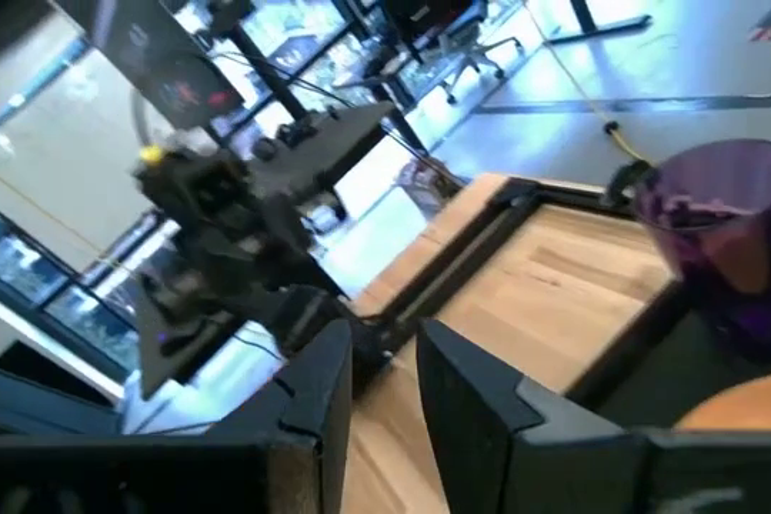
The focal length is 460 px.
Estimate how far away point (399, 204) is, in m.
2.817
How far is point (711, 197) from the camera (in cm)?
33.2
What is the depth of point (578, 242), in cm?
57.2
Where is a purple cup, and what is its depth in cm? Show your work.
Pixel: (711, 199)
Edges: (713, 143), (713, 324)
Apparent size = 324 − 143 = 181 px
Real size ≈ 13.7 cm
Distance = focal length × real size ÷ apparent size = 460 × 13.7 ÷ 181 = 34.8 cm
